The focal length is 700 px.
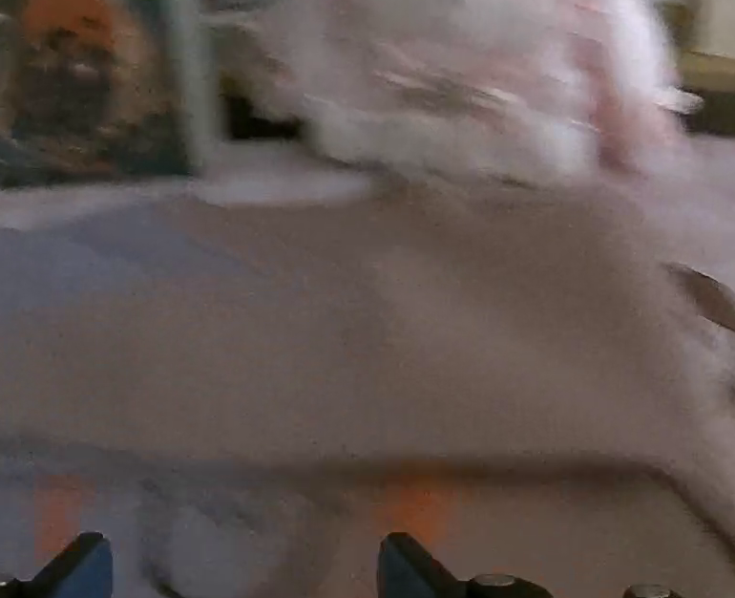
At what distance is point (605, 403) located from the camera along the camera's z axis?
24.2cm

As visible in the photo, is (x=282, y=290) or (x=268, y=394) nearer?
(x=268, y=394)

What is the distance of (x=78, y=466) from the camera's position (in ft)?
0.775

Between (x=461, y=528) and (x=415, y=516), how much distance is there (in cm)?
1.5

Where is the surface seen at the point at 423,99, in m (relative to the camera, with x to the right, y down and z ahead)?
(0.031, -0.103, 0.359)

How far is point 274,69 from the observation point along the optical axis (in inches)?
15.85

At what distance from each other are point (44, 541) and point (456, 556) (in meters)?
0.139

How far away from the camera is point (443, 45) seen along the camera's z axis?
34.0 centimetres

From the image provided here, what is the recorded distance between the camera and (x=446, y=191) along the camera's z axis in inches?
14.05

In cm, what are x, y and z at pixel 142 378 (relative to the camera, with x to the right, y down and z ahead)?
(-8.7, 3.0, 26.5)

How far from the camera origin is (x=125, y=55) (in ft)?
1.238

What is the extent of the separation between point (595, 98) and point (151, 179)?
0.258 metres

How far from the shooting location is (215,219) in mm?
365

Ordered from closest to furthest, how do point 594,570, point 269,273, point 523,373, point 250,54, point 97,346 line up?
point 594,570, point 523,373, point 97,346, point 269,273, point 250,54

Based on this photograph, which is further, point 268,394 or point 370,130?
point 370,130

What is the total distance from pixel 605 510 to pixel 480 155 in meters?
0.204

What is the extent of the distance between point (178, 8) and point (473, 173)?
0.184 metres

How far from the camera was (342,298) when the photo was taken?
29.4 centimetres

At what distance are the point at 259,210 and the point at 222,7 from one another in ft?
0.569

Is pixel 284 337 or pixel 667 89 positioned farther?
pixel 667 89

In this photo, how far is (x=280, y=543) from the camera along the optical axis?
0.213 m

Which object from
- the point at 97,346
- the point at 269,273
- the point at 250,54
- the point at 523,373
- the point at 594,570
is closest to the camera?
the point at 594,570

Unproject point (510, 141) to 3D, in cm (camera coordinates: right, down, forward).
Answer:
(7.5, -8.1, 35.7)
